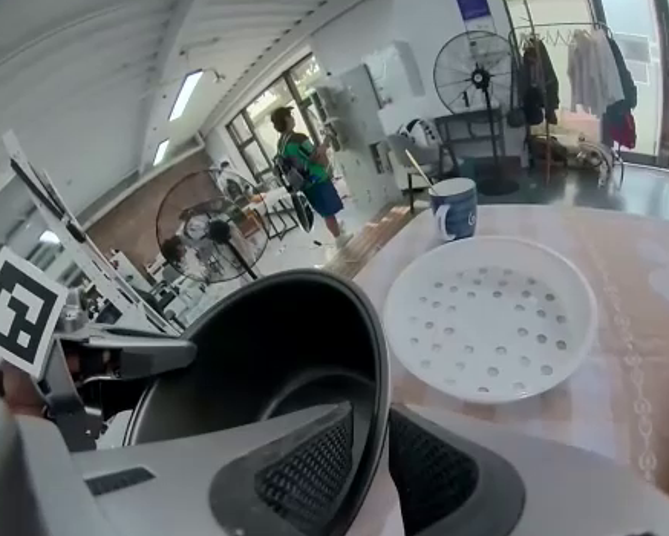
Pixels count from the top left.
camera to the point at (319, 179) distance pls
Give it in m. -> It's about 2.30 meters away.
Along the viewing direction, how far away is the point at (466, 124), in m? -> Close to 2.12 meters.
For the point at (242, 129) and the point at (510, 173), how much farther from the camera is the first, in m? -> The gap is 2.91 meters.
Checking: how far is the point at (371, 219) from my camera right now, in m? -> That's 2.85 meters.
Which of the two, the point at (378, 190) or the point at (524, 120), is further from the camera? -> The point at (378, 190), it's more distant.
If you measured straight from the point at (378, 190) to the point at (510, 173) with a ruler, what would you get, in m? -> The distance is about 1.67 meters.
